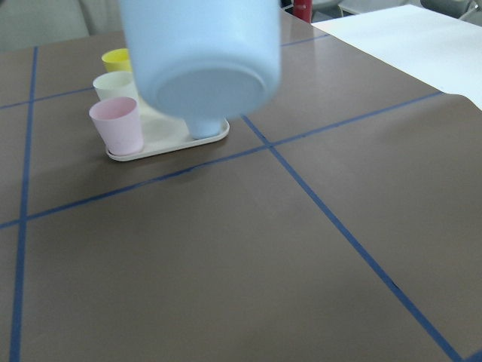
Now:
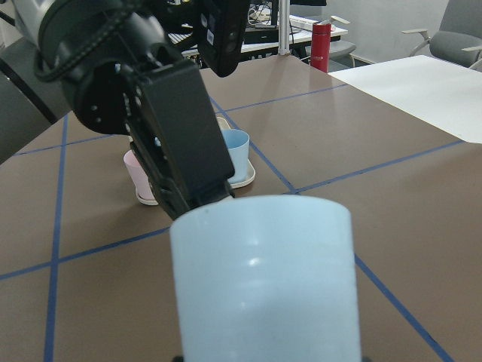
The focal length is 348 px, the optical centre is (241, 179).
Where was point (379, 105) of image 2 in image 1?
[360, 56]
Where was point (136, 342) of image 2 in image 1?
[105, 295]
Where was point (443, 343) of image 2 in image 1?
[404, 288]
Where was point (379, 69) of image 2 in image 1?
[365, 19]
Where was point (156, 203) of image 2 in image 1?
[125, 159]
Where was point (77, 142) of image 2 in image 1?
[46, 97]
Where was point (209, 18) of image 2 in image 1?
out of view
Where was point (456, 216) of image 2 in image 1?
[427, 167]
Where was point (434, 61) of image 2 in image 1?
[424, 11]
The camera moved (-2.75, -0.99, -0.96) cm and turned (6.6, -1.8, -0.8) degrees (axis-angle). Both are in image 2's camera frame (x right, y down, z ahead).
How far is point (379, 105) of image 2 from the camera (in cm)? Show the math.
In image 1: (360, 56)
Lens distortion: small
Without the rotation = (360, 56) rotated by (-6.6, 1.8, 0.8) degrees = (370, 100)
Disparity in x = 370 - 379 = -9 px, too small to triangulate
Estimated depth ~ 90.9 cm
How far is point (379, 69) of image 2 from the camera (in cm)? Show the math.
In image 1: (365, 19)
Lens distortion: small
Without the rotation = (365, 19) rotated by (-6.6, 1.8, 0.8) degrees = (374, 66)
Disparity in x = 374 - 379 = -5 px, too small to triangulate
Estimated depth ~ 144.6 cm
